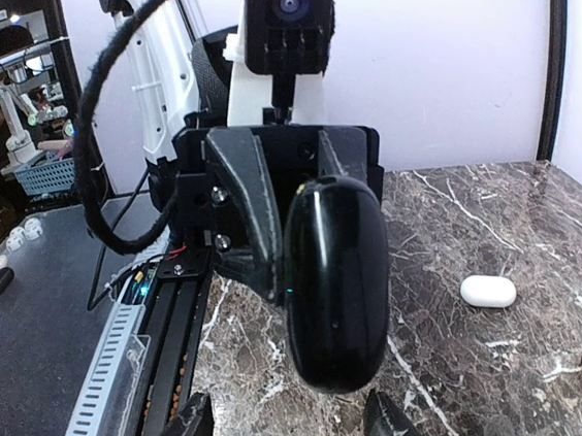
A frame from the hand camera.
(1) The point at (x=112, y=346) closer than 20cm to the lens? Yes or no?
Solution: no
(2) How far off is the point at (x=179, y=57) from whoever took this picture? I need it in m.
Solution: 0.277m
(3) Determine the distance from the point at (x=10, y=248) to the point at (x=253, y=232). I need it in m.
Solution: 0.732m
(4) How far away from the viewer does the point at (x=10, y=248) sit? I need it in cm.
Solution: 56.5cm
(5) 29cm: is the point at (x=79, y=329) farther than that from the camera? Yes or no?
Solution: yes
